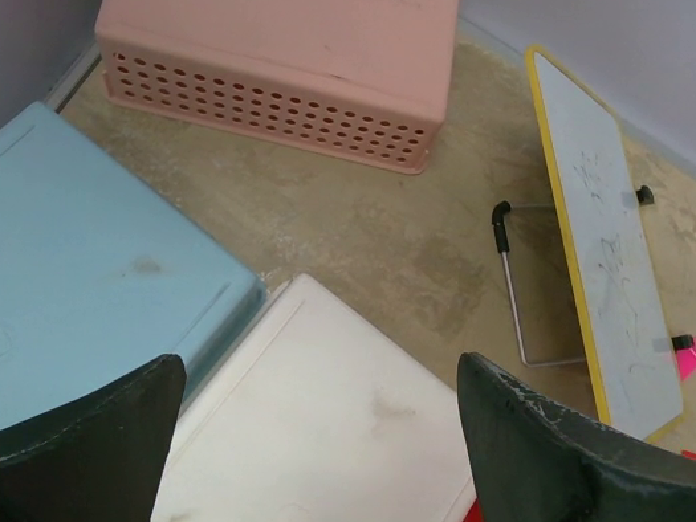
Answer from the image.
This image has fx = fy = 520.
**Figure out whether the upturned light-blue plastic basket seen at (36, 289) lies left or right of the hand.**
left

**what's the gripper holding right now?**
nothing

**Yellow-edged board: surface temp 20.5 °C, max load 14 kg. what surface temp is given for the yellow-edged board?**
20.5 °C

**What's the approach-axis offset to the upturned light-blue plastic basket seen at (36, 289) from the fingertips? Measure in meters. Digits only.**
0.126

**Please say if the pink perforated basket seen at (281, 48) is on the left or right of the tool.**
left

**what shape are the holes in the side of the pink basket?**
round to oval

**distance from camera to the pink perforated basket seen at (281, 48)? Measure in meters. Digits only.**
0.388

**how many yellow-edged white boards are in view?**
one

